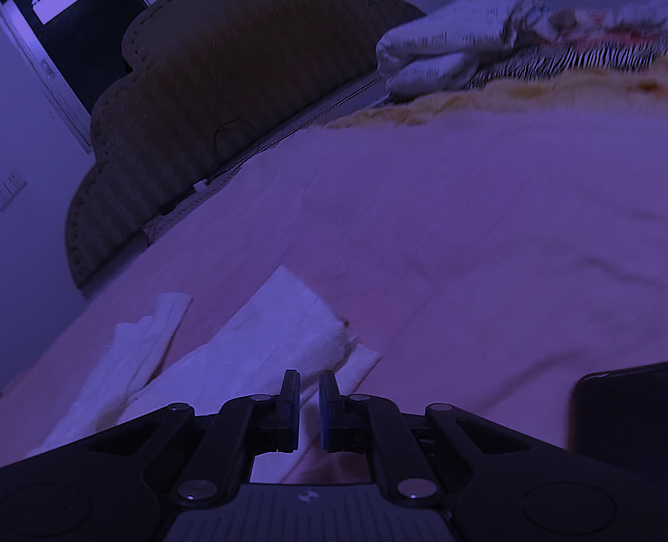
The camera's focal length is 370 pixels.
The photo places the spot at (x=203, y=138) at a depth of 1301 mm.
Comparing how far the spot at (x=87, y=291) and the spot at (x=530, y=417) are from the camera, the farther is the spot at (x=87, y=291).
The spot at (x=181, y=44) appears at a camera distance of 1160 mm.
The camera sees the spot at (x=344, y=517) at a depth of 48 mm.
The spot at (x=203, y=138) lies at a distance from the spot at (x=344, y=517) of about 1461 mm.
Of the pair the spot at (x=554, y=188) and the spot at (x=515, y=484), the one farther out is the spot at (x=554, y=188).
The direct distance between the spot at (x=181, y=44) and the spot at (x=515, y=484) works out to 1571 mm.
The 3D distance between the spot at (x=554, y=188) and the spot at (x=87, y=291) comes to 1593 mm.
